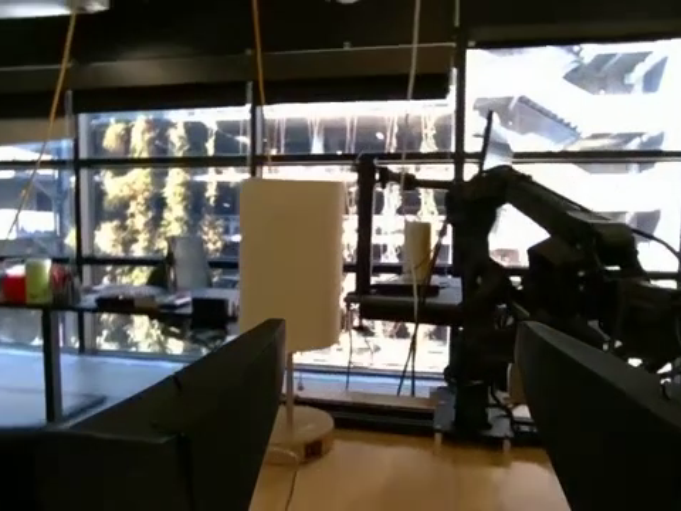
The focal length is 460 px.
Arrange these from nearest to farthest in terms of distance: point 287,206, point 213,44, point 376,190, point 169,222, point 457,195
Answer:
point 287,206 < point 457,195 < point 376,190 < point 213,44 < point 169,222

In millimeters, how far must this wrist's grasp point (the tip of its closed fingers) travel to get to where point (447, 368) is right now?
699

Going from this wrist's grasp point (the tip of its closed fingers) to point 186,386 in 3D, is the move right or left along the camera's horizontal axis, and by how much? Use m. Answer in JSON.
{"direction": "left", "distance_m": 0.038}

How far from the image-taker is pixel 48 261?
229.8 cm

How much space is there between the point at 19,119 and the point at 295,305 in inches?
159.59

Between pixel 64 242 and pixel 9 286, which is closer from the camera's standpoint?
pixel 9 286

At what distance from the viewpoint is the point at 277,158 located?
332.3 centimetres

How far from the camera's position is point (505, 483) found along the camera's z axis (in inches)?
24.05

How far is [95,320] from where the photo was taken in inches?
151.33

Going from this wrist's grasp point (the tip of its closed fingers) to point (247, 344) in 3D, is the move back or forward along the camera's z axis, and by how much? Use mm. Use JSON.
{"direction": "back", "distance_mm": 20}

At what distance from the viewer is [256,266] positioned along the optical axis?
66.2 cm

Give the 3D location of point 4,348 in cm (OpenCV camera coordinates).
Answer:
(-282.6, 78.3, 393.2)

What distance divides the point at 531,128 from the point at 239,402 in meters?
3.019

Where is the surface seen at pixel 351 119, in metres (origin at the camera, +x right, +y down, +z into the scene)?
(0.076, -0.931, 3.164)

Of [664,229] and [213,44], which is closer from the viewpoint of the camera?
[664,229]

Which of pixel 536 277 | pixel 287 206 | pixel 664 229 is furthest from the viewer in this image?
pixel 664 229

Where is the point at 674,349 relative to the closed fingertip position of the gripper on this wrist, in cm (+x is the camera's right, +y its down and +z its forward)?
(33.8, 7.9, 35.7)

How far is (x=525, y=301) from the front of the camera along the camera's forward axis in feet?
1.783

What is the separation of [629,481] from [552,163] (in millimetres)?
2990

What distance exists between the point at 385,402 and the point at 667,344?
0.506m

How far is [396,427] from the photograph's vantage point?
768 mm

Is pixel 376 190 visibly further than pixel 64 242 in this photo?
No

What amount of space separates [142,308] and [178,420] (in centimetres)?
229.4

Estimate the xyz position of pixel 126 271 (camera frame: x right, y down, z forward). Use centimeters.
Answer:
(-170.3, 13.0, 371.9)

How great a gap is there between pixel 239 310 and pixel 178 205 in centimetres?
315.6

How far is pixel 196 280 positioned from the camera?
3385 mm

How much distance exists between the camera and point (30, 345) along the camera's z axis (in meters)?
3.785
